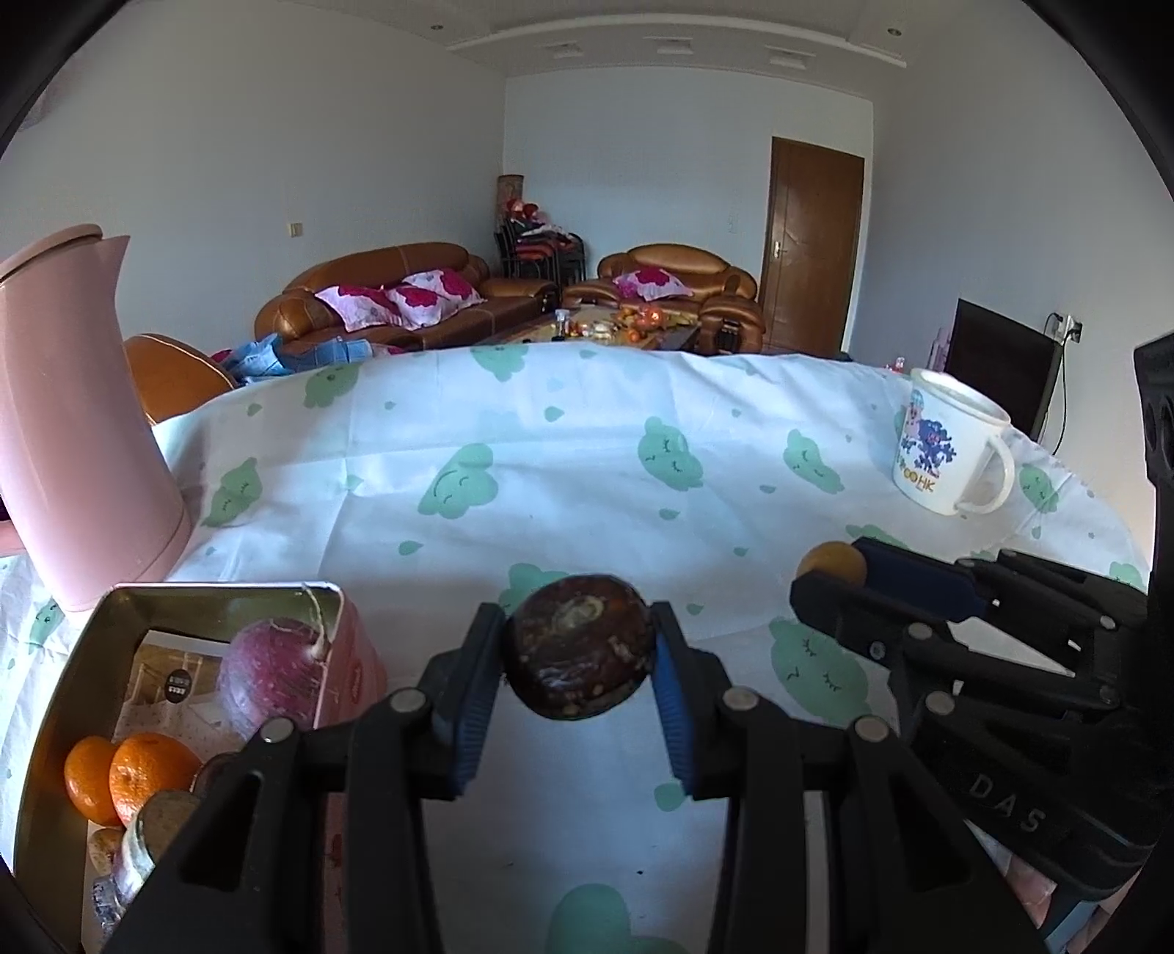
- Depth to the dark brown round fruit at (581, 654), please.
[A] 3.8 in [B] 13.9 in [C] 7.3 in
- A
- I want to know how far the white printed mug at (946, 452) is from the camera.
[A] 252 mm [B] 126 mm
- A
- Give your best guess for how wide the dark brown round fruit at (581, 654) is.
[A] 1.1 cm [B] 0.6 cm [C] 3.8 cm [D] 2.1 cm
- C
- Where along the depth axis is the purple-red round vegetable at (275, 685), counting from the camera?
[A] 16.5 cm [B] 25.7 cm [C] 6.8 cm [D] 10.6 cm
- D
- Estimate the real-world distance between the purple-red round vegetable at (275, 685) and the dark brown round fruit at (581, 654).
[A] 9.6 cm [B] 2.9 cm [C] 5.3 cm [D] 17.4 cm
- A
